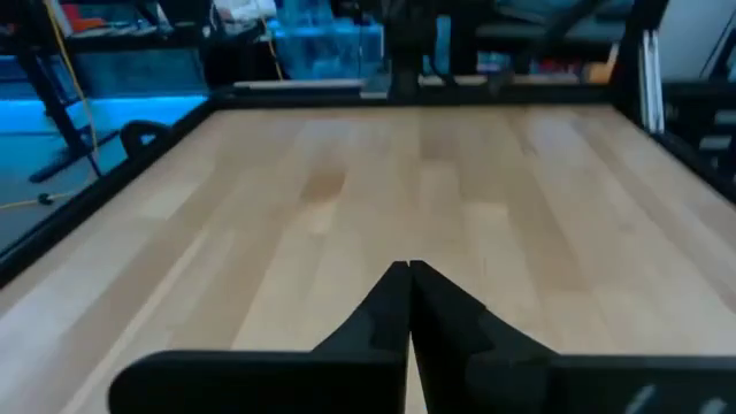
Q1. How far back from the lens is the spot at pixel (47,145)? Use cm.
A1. It's about 284.5 centimetres away.

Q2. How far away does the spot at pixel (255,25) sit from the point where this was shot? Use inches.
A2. That's 87.1 inches.

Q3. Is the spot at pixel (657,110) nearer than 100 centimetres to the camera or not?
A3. Yes

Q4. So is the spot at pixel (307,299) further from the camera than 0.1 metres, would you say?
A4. Yes

